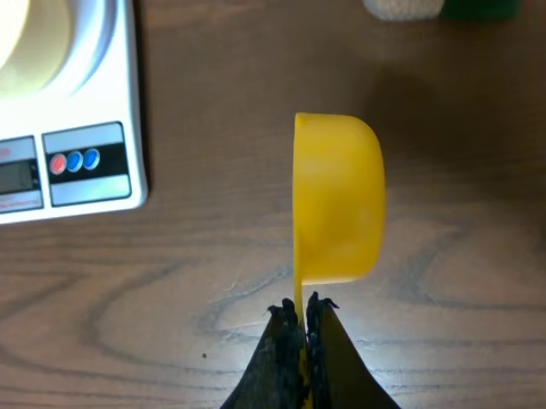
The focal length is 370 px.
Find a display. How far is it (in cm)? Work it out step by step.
Location: (1, 180)
Edge pixels: (0, 164), (4, 193)
Span in pixels = √((4 - 0)² + (193 - 164)²) = 29 px
Actual span ≈ 2.2 cm
Distance from the camera = focal length × actual span / span in pixels = 370 × 2.2 / 29 = 28.1 cm
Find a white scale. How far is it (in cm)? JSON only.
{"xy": [49, 158], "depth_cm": 27.0}
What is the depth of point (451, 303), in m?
0.233
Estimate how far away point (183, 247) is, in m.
0.267
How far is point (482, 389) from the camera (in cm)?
22.6
